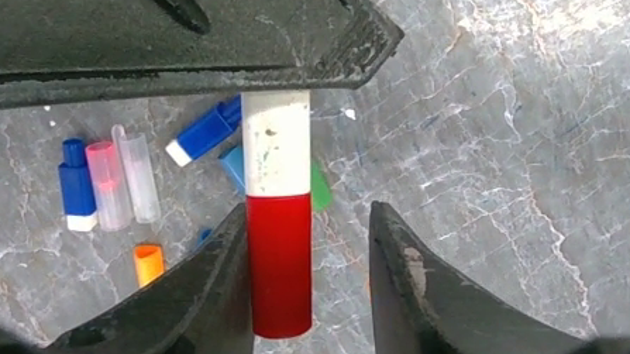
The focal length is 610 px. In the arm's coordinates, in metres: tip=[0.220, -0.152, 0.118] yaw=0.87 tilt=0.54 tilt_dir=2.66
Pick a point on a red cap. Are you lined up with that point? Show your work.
Red cap: at (276, 215)
Where the gripper would land: (314, 214)
Gap right in the picture: about -0.003 m
Gap up in the picture: about 0.014 m
Picture right, in the arm's axes = (cos(yaw), sin(yaw)) = (cos(0.87), sin(0.87)) = (0.645, 0.764)
Picture up, in the arm's axes = (-sin(yaw), cos(yaw)) = (-0.764, 0.645)
Move = gap right * picture right + gap up * picture up = -0.003 * (0.645, 0.764) + 0.014 * (-0.764, 0.645) = (-0.013, 0.007) m
Target = tip + move = (0.220, -0.152) + (-0.013, 0.007) = (0.207, -0.145) m
Distance to move = sqrt((-0.013)^2 + 0.007^2) = 0.015 m
Lined up (within 0.02 m)? 0.015 < 0.02, so yes
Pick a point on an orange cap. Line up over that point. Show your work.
Orange cap: at (148, 253)
Where the gripper would land: (314, 214)
Gap right in the picture: about -0.092 m
Gap up in the picture: about -0.078 m
Picture right, in the arm's axes = (cos(yaw), sin(yaw)) = (cos(0.87), sin(0.87)) = (0.645, 0.764)
Picture up, in the arm's axes = (-sin(yaw), cos(yaw)) = (-0.764, 0.645)
Move = gap right * picture right + gap up * picture up = -0.092 * (0.645, 0.764) + (-0.078) * (-0.764, 0.645) = (0.000, -0.121) m
Target = tip + move = (0.220, -0.152) + (0.000, -0.121) = (0.220, -0.273) m
Distance to move = sqrt(0.000^2 + (-0.121)^2) = 0.121 m
Lined up already (within 0.02 m)? 0.121 >= 0.02, so no
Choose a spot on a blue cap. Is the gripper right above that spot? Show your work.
Blue cap: at (73, 168)
Where the gripper would land: (314, 214)
Gap right in the picture: about -0.118 m
Gap up in the picture: about -0.033 m (as if seen from straight overhead; perspective puts the point's pixel above the landing spot)
Picture right, in the arm's axes = (cos(yaw), sin(yaw)) = (cos(0.87), sin(0.87)) = (0.645, 0.764)
Picture up, in the arm's axes = (-sin(yaw), cos(yaw)) = (-0.764, 0.645)
Move = gap right * picture right + gap up * picture up = -0.118 * (0.645, 0.764) + (-0.033) * (-0.764, 0.645) = (-0.051, -0.111) m
Target = tip + move = (0.220, -0.152) + (-0.051, -0.111) = (0.169, -0.263) m
Distance to move = sqrt((-0.051)^2 + (-0.111)^2) = 0.122 m
Lined up (within 0.02 m)? 0.122 >= 0.02, so no
